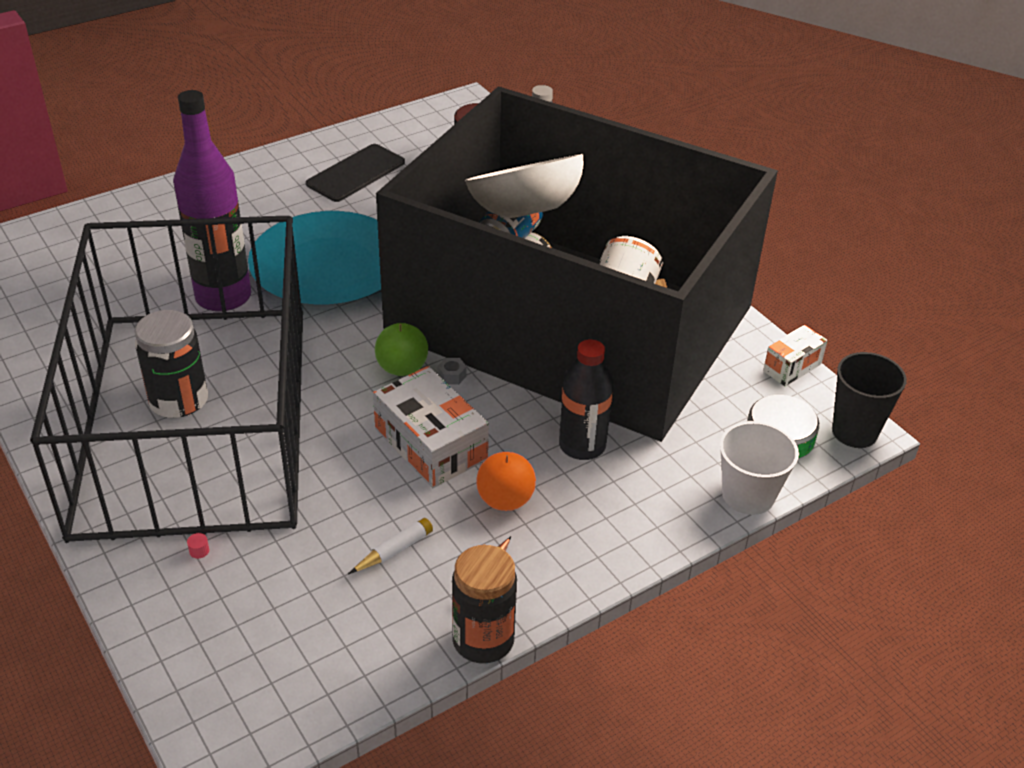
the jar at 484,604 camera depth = 4 feet
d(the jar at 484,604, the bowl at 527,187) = 2 feet
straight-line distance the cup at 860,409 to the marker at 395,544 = 2 feet
